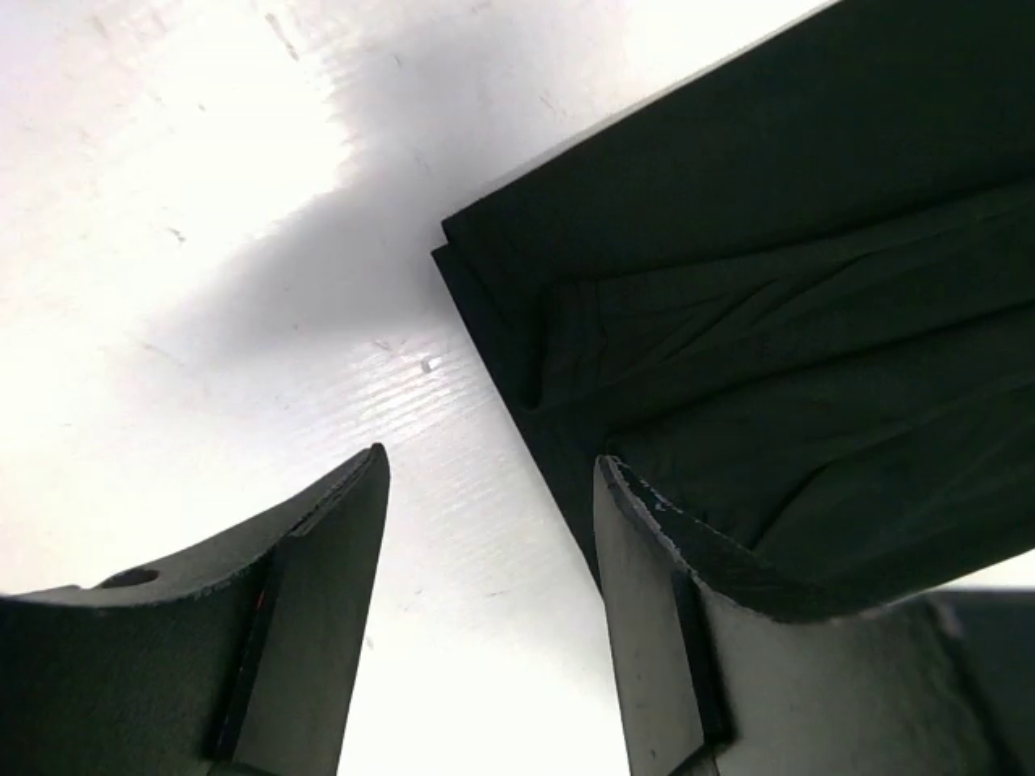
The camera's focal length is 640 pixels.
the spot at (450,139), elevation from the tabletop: 0mm.
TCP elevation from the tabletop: 66mm.
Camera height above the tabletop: 195mm.
